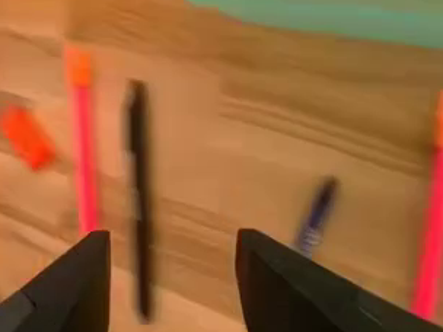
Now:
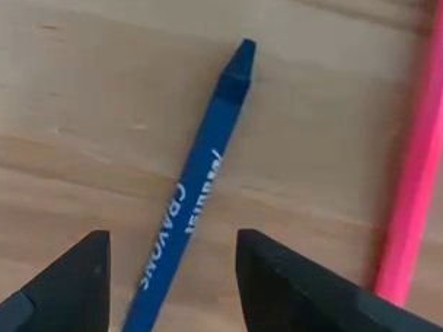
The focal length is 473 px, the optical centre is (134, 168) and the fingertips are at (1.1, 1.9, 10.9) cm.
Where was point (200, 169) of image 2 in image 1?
[304, 237]
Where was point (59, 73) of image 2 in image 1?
[243, 185]
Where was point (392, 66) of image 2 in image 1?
[410, 193]
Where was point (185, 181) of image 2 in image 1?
[299, 244]
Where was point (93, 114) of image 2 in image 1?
[257, 206]
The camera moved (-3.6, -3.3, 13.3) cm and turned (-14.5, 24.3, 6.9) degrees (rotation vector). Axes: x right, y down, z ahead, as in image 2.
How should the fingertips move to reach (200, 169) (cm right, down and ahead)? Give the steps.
In image 1: (304, 237)
Lens distortion: small
Corrected for the turn = (304, 237) rotated by (14.5, -24.3, -6.9) degrees = (95, 107)
Shift in x = 95 - 200 = -105 px
Pixels from centre = 95 - 134 = -39 px
Depth = (focal length * move right - pixels from centre * move ahead) / shift = (473 * (-3.6) - (-39) * 13.3) / (-105) = (-1702.8 - (-518.7)) / (-105) = -1184.1 / (-105) = 11.3 cm
Right of the camera = (x - centre x) * depth / focal length = (200 - 134) * 11.3 / 473 = 1.6 cm
Down from the camera = (y - centre y) * depth / focal length = (169 - 168) * 11.3 / 473 = 0.0 cm
Offset = (right, down, depth) - fingertips = (1.6, 0.0, 11.3) - (1.1, 1.9, 10.9) = (0.5, -1.9, 0.4) cm
Between the fingers? maybe
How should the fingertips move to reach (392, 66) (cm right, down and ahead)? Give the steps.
In image 1: (410, 193)
Lens distortion: small
Corrected for the turn = (410, 193) rotated by (14.5, -24.3, -6.9) degrees = (180, 57)
Shift in x = 180 - 392 = -212 px
Pixels from centre = 180 - 134 = 46 px
Depth = (focal length * move right - pixels from centre * move ahead) / shift = (473 * (-3.6) - 46 * 13.3) / (-212) = (-1702.8 - 611.8) / (-212) = -2314.6 / (-212) = 10.9 cm
Right of the camera = (x - centre x) * depth / focal length = (392 - 134) * 10.9 / 473 = 5.9 cm
Down from the camera = (y - centre y) * depth / focal length = (66 - 168) * 10.9 / 473 = -2.4 cm
Offset = (right, down, depth) - fingertips = (5.9, -2.4, 10.9) - (1.1, 1.9, 10.9) = (4.8, -4.3, 0.0) cm
Between the fingers? no
